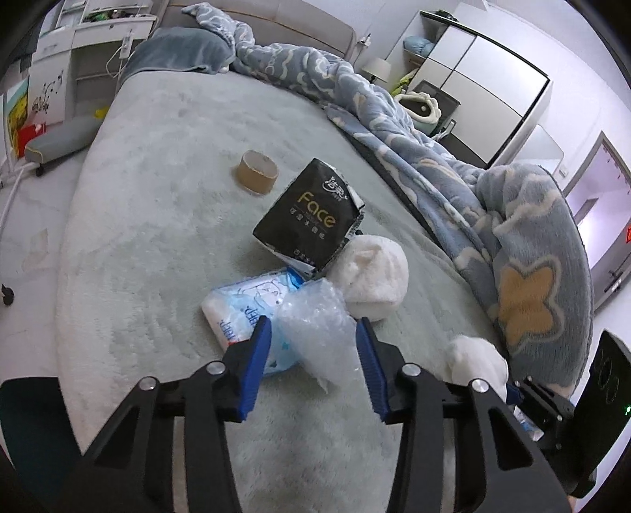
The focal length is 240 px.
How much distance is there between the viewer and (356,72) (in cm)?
175.9

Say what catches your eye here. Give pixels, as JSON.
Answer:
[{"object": "clear crinkled plastic bag", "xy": [315, 335]}]

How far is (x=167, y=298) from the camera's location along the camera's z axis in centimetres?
13.2

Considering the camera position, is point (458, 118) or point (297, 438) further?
point (458, 118)

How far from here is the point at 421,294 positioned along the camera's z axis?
0.815ft

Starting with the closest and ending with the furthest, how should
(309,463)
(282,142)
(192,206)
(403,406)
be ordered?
(403,406) < (309,463) < (192,206) < (282,142)

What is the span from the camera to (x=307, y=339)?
0.12 meters

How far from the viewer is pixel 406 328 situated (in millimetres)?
203

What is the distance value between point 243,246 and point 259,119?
0.34 m

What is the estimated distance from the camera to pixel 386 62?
5.314ft

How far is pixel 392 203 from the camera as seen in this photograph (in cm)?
38.5

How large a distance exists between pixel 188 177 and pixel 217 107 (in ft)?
0.87

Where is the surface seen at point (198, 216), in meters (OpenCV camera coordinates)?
(-0.097, -0.038, 0.186)

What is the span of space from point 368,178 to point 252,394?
404mm

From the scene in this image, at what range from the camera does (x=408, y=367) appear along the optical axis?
0.07 meters

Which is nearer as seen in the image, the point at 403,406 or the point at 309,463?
the point at 403,406

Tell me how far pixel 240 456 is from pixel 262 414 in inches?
1.14

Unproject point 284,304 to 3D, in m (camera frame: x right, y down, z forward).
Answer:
(-0.015, 0.022, 0.120)
